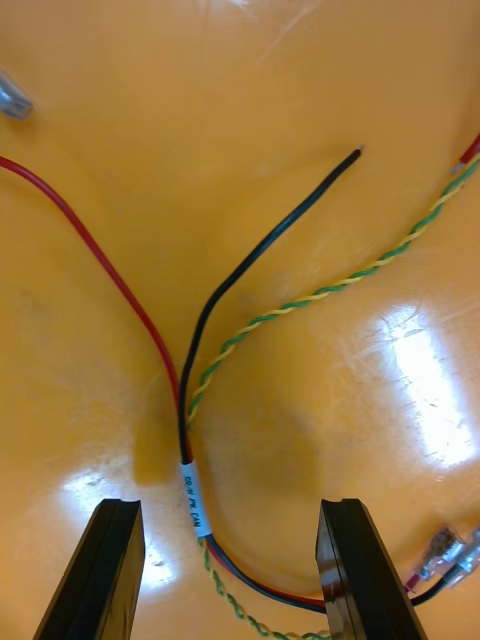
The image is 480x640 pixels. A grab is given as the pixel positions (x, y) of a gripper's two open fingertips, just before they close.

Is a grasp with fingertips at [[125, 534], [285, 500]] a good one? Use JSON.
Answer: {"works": true}

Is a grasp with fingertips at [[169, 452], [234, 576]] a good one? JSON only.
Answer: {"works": false, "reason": "slips"}

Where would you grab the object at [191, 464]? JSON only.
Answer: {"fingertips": [[134, 524], [271, 486]]}

